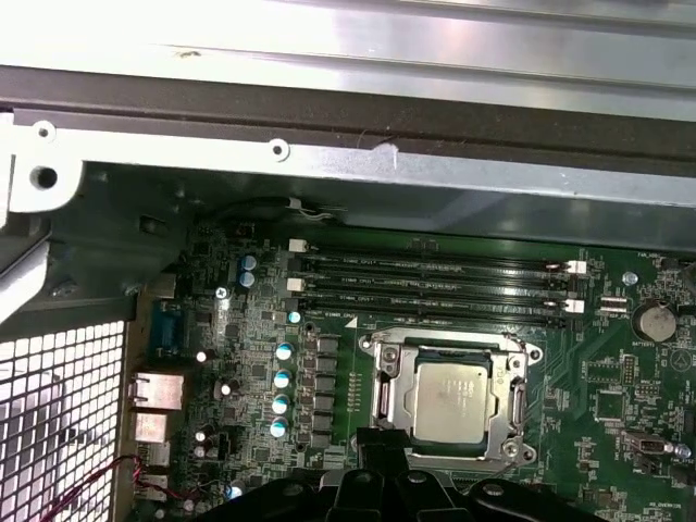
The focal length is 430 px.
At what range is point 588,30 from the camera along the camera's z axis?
26.9 centimetres

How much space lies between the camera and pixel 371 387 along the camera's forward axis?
23.8 cm

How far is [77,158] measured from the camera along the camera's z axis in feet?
0.300

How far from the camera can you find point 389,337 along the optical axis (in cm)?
23.7

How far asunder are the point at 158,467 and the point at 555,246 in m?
0.242

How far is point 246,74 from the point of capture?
0.267m

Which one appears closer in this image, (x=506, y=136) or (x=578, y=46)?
(x=506, y=136)

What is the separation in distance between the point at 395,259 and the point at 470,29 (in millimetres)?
157

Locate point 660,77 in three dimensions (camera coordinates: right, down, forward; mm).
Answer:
(198, -120, 269)

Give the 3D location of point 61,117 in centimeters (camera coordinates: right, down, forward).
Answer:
(-6.1, -3.2, 9.1)

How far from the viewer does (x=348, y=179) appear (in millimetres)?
92

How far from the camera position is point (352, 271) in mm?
238

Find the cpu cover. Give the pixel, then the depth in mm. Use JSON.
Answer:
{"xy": [381, 357], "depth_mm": 234}

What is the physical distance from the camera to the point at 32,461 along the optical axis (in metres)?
0.144

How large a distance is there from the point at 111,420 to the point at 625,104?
1.118 ft

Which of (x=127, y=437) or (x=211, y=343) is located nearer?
(x=127, y=437)

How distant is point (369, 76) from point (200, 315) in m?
0.177

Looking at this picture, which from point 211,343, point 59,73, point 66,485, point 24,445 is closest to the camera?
point 59,73
